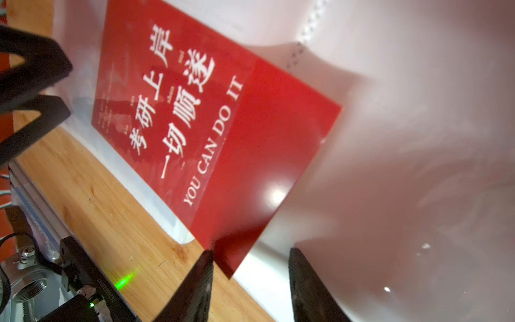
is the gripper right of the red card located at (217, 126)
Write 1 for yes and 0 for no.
1
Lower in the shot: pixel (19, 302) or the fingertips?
pixel (19, 302)
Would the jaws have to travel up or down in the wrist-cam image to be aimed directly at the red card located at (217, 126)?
up
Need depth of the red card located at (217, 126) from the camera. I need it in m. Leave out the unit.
0.09
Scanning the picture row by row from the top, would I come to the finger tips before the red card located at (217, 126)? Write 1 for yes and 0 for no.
0
